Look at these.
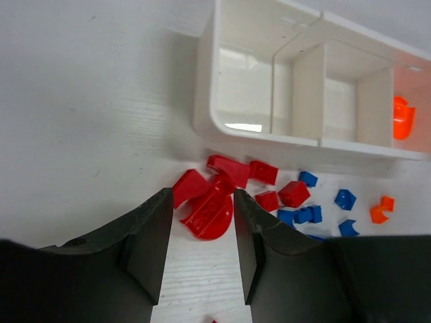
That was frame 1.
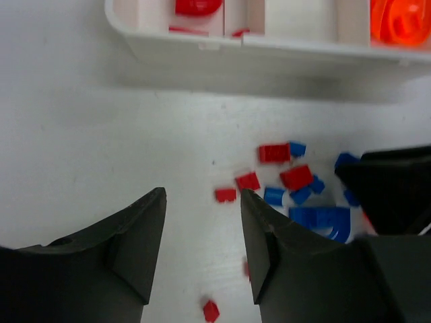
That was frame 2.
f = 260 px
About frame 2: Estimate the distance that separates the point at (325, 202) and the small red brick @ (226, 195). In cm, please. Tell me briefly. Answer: Best guess: 9.5cm.
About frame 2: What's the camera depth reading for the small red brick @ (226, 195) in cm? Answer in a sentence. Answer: Its depth is about 21.8cm.
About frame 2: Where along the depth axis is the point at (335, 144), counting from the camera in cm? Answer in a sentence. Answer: I'd say 24.3cm.
